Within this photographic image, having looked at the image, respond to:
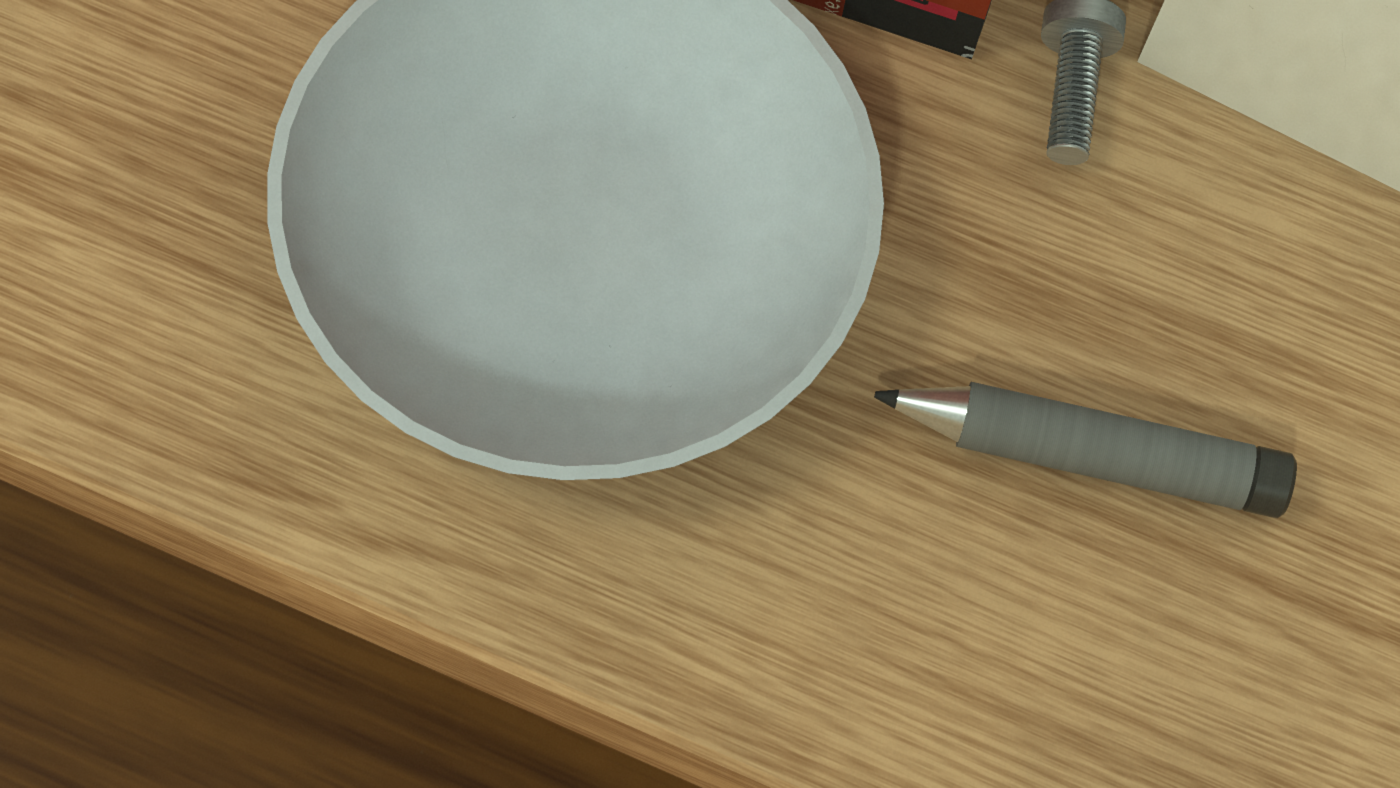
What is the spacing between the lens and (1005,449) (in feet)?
1.881

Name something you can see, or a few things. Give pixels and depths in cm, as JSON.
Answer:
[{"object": "bowl", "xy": [575, 222], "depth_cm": 59.3}]

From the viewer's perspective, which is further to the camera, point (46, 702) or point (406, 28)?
point (46, 702)

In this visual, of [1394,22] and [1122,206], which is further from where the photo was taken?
[1122,206]

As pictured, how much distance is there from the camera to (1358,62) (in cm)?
57.6

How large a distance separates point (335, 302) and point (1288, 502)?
0.209 m

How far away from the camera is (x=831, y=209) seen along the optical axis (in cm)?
58.0

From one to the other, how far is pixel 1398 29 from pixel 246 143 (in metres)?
0.254

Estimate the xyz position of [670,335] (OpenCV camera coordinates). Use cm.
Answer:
(-0.7, -1.3, 58.5)

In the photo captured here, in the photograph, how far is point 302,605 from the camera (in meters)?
0.585

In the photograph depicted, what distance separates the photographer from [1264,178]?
0.611 metres

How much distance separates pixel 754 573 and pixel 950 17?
0.136m

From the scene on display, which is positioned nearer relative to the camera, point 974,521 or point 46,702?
point 974,521

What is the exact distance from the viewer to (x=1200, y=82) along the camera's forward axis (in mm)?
614

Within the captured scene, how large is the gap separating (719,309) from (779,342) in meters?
0.021

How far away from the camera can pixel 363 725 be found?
122.7 cm

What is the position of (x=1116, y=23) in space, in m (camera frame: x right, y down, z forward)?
(0.095, -0.084, 0.605)

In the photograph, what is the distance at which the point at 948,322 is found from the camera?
1.949ft
